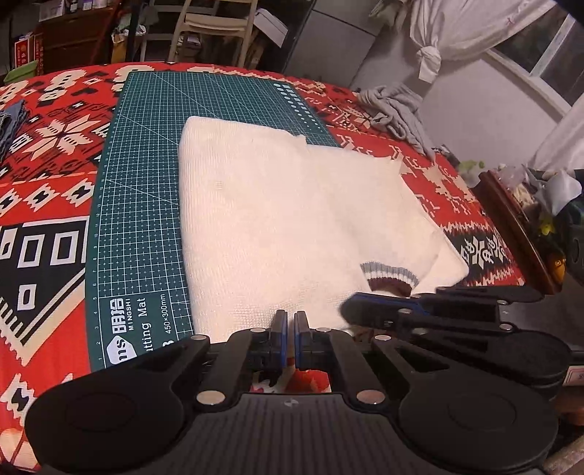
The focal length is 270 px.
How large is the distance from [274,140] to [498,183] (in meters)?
0.845

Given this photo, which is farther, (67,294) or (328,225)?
(328,225)

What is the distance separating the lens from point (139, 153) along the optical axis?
0.734 ft

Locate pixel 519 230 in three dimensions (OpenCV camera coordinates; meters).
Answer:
(0.712, -0.078, 0.623)

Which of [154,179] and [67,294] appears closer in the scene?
[67,294]

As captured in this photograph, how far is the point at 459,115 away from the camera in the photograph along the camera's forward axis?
106.6 centimetres

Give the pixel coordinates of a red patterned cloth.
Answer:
(47, 154)

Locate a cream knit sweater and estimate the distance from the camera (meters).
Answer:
[277,227], 0.199 meters

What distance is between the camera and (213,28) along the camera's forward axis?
868mm

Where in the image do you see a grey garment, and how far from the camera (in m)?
[397,106], 0.467 m

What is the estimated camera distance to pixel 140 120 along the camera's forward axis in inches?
9.95

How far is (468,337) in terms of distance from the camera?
4.04 inches

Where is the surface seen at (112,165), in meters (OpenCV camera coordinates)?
(-0.168, -0.084, 0.204)

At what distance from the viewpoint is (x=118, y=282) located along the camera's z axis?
15.6cm

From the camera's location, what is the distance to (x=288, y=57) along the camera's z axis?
4.346ft

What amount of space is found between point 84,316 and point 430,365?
0.189m

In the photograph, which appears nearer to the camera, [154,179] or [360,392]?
[360,392]

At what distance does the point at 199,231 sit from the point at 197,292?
0.041 metres

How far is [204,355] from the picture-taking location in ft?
0.280

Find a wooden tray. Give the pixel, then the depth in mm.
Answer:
[518, 219], 637 mm

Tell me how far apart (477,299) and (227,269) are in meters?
0.157

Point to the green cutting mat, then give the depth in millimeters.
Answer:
(138, 190), 201 millimeters
